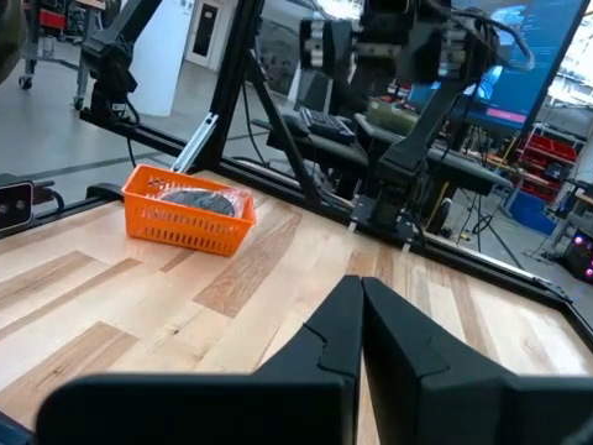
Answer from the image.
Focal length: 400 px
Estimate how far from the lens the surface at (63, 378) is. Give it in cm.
About 28.0cm.
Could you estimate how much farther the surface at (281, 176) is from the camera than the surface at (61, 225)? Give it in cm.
Depth difference is 39.3cm.
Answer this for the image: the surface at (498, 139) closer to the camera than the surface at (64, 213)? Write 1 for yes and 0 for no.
0
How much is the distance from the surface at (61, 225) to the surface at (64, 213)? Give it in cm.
About 2.9cm.
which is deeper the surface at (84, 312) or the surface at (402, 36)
Looks like the surface at (402, 36).
